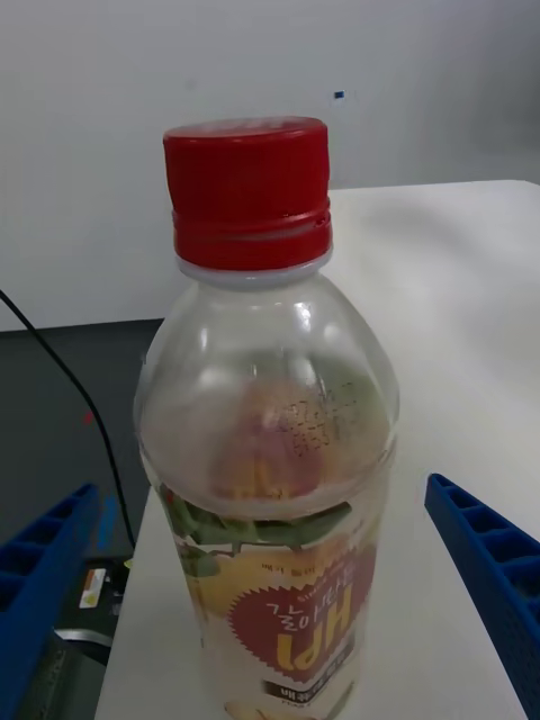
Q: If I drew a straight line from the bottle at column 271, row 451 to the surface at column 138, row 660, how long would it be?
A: Roughly 6.5 inches.
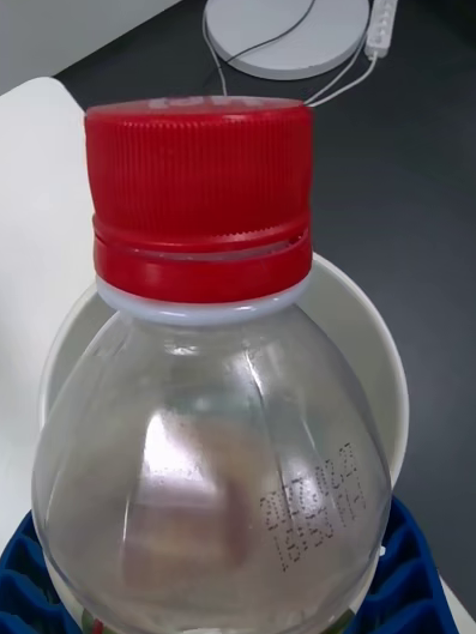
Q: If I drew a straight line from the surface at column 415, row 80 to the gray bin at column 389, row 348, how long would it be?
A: Roughly 62.9 inches.
